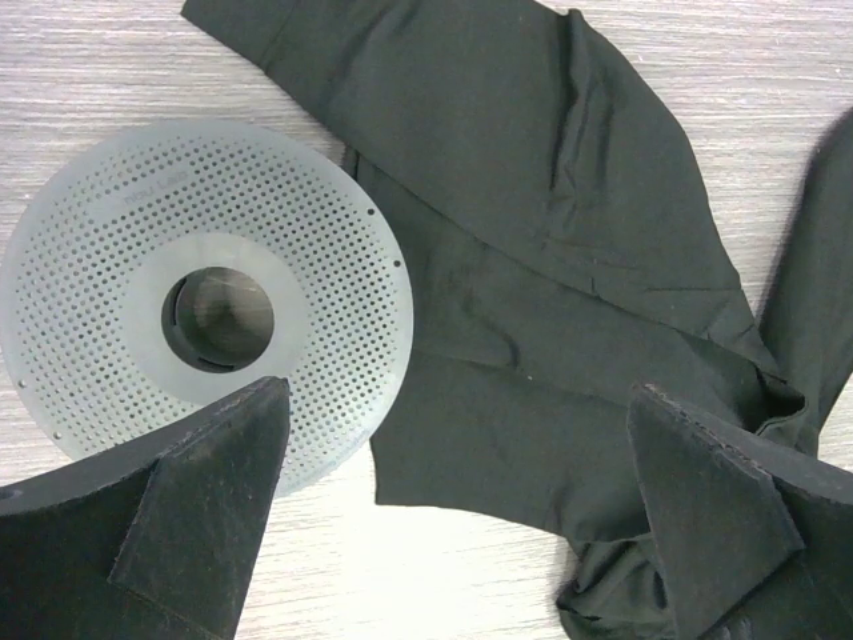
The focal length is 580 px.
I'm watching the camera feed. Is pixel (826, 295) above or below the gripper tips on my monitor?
above

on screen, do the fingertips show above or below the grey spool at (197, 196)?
below

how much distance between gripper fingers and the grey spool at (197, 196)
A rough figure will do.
approx. 8 inches

